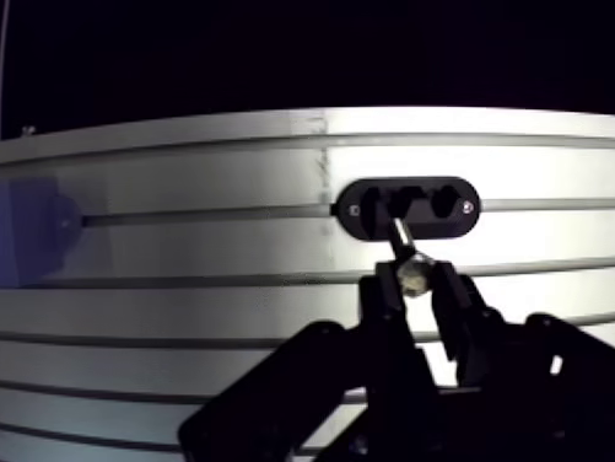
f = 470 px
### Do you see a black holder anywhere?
Yep

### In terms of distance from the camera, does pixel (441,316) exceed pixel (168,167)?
Nope

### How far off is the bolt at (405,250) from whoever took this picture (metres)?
I'd estimate 0.185 m.

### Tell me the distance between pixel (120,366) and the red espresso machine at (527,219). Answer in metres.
I don't see any red espresso machine in this image.

